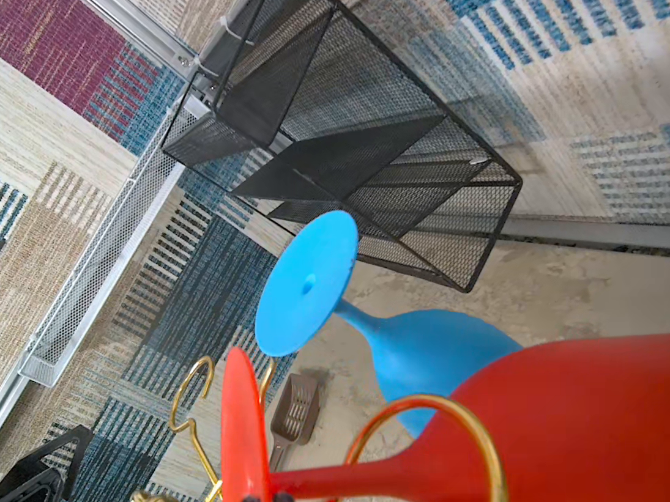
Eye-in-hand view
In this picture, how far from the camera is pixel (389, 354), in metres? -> I'd say 0.225 metres.
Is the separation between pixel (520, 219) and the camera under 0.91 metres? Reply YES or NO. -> YES
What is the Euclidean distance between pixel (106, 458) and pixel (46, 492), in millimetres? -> Roughly 394 millimetres in a straight line.
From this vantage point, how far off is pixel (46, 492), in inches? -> 12.7 inches from the camera.
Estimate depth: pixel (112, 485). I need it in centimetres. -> 66.7 centimetres, roughly.
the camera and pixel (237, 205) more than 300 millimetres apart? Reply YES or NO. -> YES
